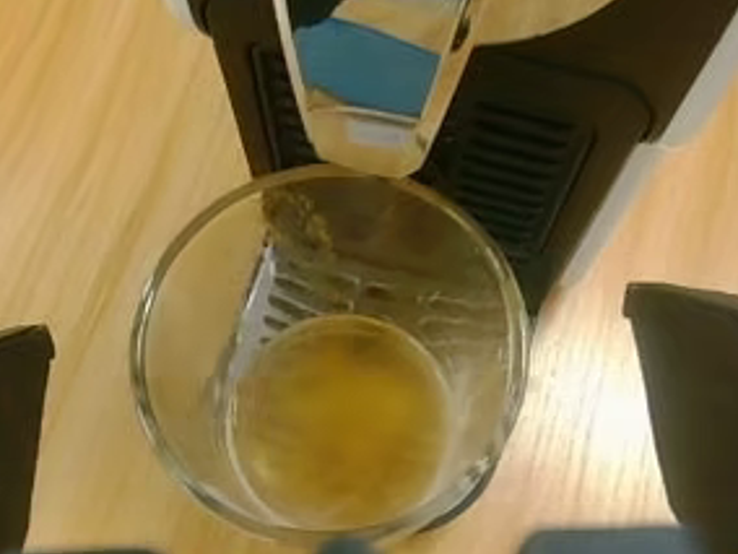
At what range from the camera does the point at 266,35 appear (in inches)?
6.08

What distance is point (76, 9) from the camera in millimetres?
308

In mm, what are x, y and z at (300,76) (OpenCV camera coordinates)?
(-9, -27, 109)

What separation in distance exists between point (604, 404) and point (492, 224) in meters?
0.087

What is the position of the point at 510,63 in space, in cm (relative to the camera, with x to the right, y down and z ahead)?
(2.4, -3.6, 14.1)

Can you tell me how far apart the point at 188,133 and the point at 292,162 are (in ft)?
0.345

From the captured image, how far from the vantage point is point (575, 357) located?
251 millimetres

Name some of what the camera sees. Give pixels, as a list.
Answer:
- coffee [339,417]
- clear glass [333,357]

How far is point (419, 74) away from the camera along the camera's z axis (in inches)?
4.08

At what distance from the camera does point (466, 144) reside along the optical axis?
166 millimetres

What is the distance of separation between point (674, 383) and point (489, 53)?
65 mm

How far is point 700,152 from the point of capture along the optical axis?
28.4cm

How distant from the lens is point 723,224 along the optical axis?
0.893 feet

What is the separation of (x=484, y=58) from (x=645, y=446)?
0.149 metres

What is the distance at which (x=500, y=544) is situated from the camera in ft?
0.743
